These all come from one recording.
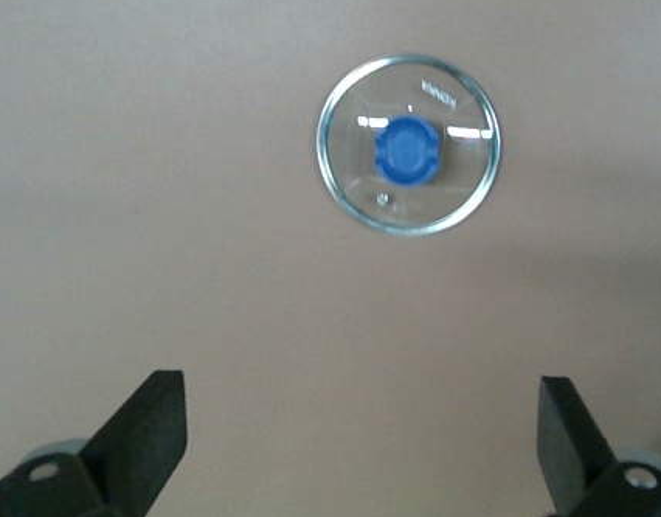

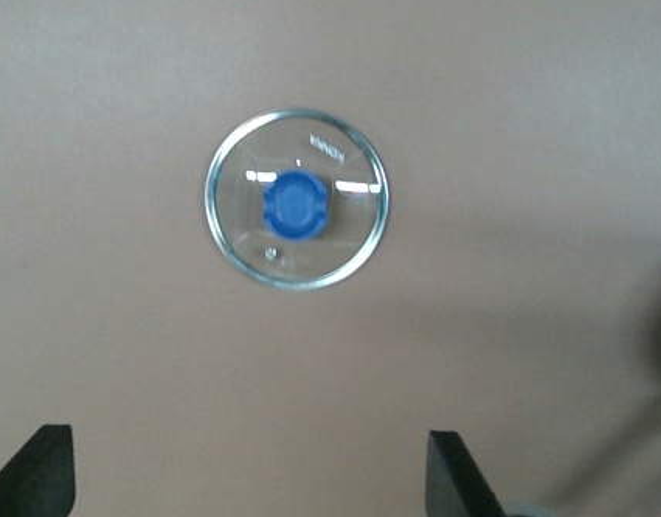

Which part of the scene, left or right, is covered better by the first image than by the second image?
Left.
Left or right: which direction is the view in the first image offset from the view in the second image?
Left.
